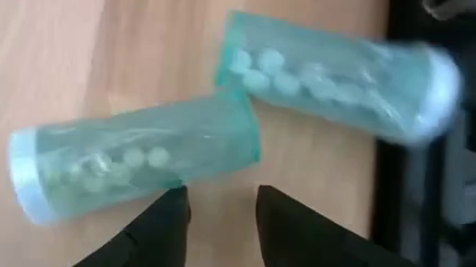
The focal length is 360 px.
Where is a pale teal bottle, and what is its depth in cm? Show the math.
Pixel: (377, 86)
Opposite edges: (331, 119), (347, 38)
Size in pixels = √((347 − 331)² + (119 − 38)²) = 83 px
Physical size ≈ 2.3 cm
Distance from the camera = focal length × physical size / size in pixels = 360 × 2.3 / 83 = 10.0 cm
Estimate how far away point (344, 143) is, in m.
0.11
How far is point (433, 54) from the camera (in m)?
0.10
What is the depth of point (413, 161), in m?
0.10
